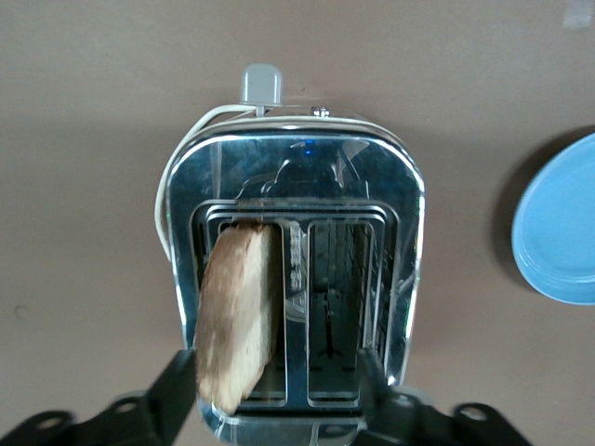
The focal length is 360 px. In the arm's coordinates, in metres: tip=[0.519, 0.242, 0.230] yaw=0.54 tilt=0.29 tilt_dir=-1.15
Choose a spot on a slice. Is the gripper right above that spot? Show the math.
Slice: pixel (240, 301)
Where the gripper would land: (287, 289)
Gap right in the picture ≈ -0.020 m
Gap up in the picture ≈ 0.020 m (measured parallel to the ground, though from here the point appears below the landing spot)
Picture right, in the arm's axes = (cos(yaw), sin(yaw)) = (cos(0.54), sin(0.54)) = (0.858, 0.514)
Picture up, in the arm's axes = (-sin(yaw), cos(yaw)) = (-0.514, 0.858)
Move = gap right * picture right + gap up * picture up = -0.020 * (0.858, 0.514) + 0.020 * (-0.514, 0.858) = (-0.027, 0.007) m
Goal = tip + move = (0.519, 0.242) + (-0.027, 0.007) = (0.492, 0.249) m
Length of the move = sqrt((-0.027)^2 + 0.007^2) = 0.028 m
Lined up (within 0.02 m)? 0.028 >= 0.02, so no
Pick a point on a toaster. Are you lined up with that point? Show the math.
Toaster: pixel (317, 172)
Where the gripper would land: (287, 289)
Gap right in the picture ≈ 0.019 m
Gap up in the picture ≈ 0.075 m
Picture right, in the arm's axes = (cos(yaw), sin(yaw)) = (cos(0.54), sin(0.54)) = (0.858, 0.514)
Picture up, in the arm's axes = (-sin(yaw), cos(yaw)) = (-0.514, 0.858)
Move = gap right * picture right + gap up * picture up = 0.019 * (0.858, 0.514) + 0.075 * (-0.514, 0.858) = (-0.022, 0.074) m
Goal = tip + move = (0.519, 0.242) + (-0.022, 0.074) = (0.497, 0.316) m
Length of the move = sqrt((-0.022)^2 + 0.074^2) = 0.077 m
Lined up (within 0.02 m)? 0.077 >= 0.02, so no
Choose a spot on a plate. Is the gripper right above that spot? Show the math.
Plate: pixel (554, 217)
Where the gripper would land: (287, 289)
Gap right in the picture ≈ 0.274 m
Gap up in the picture ≈ -0.019 m (measured parallel to the ground, though from here the point appears above the landing spot)
Picture right, in the arm's axes = (cos(yaw), sin(yaw)) = (cos(0.54), sin(0.54)) = (0.858, 0.514)
Picture up, in the arm's axes = (-sin(yaw), cos(yaw)) = (-0.514, 0.858)
Move = gap right * picture right + gap up * picture up = 0.274 * (0.858, 0.514) + (-0.019) * (-0.514, 0.858) = (0.245, 0.125) m
Goal = tip + move = (0.519, 0.242) + (0.245, 0.125) = (0.764, 0.367) m
Length of the move = sqrt(0.245^2 + 0.125^2) = 0.275 m
Lined up (within 0.02 m)? 0.275 >= 0.02, so no
